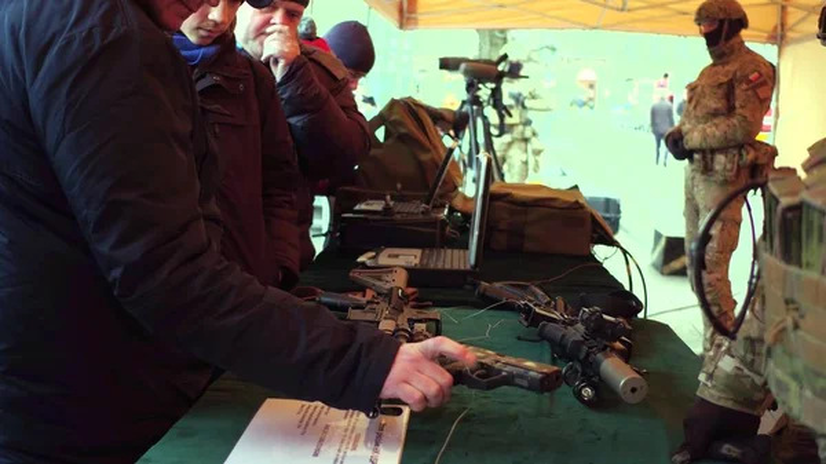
The black knit hat at [353, 46] measures 0.6 feet across.
The estimated depth of the black knit hat at [353, 46] from the camera is 13.8 feet.
